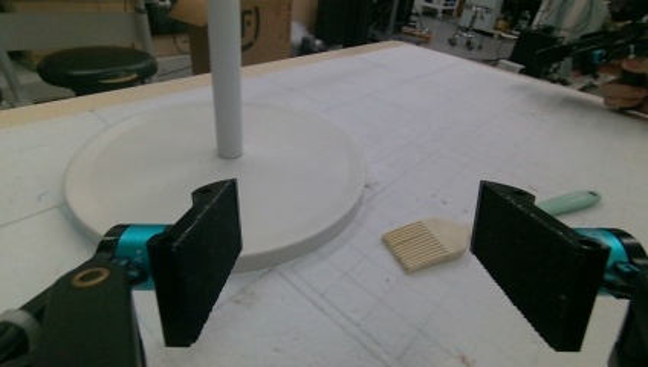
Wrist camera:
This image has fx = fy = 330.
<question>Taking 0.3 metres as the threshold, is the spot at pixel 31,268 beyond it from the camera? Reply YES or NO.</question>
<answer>NO.</answer>
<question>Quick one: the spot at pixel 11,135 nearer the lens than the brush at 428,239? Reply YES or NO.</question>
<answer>NO.</answer>
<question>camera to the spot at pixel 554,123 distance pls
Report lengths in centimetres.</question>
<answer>42 centimetres.</answer>
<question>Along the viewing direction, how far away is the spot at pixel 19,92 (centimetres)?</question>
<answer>151 centimetres.</answer>
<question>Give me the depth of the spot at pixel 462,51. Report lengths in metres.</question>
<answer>3.71 metres.</answer>
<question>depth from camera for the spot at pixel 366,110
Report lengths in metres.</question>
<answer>0.38 metres.</answer>
